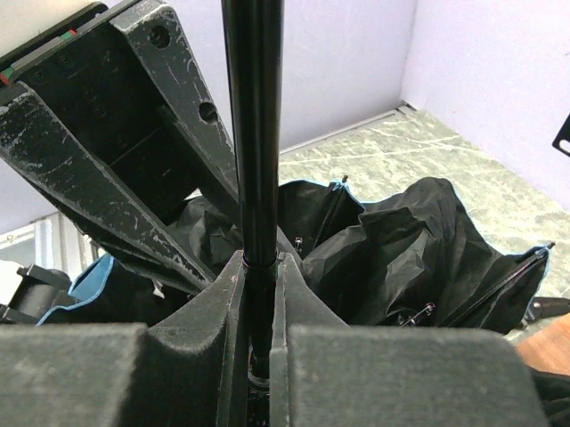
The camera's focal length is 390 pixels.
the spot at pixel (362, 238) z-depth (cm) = 29.5
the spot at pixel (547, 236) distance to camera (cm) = 58.5
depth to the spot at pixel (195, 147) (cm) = 15.4
